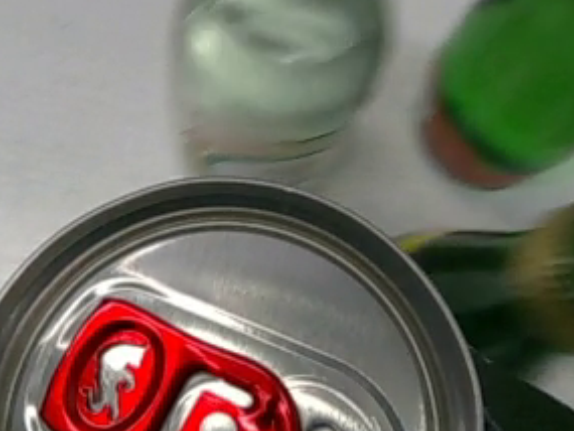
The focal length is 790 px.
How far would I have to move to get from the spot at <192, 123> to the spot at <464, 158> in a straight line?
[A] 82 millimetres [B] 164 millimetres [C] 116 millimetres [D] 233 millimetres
[C]
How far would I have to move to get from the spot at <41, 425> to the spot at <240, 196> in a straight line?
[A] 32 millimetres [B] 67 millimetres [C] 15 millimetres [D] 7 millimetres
[A]
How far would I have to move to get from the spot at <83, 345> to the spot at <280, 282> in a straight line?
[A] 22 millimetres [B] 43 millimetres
[A]
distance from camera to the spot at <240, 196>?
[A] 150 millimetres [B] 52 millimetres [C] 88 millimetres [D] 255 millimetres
[C]
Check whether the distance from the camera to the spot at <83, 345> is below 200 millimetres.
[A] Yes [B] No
[A]
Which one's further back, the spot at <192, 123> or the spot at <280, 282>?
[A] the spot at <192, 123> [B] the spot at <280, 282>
[A]
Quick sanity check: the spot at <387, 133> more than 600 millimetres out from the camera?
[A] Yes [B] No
[B]
